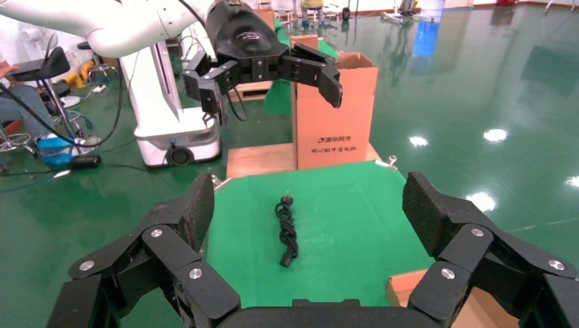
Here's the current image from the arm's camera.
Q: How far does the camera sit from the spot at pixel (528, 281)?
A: Judging by eye, the spot at pixel (528, 281) is 8.8 centimetres from the camera.
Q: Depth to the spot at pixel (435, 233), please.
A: The spot at pixel (435, 233) lies at roughly 11.6 centimetres from the camera.
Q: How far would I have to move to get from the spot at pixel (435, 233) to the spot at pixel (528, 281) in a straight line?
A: The vector from the spot at pixel (435, 233) to the spot at pixel (528, 281) has a length of 3.2 centimetres.
